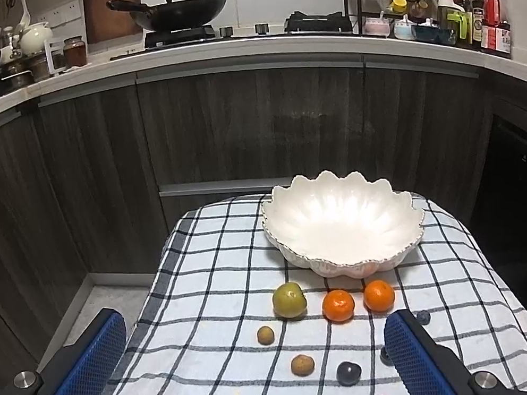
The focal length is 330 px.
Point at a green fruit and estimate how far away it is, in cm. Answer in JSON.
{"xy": [289, 301], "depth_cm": 42.3}
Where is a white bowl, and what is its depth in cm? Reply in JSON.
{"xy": [331, 224], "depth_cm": 61.6}
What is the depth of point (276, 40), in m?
0.68
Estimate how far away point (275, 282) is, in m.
0.50
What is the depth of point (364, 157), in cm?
85.9
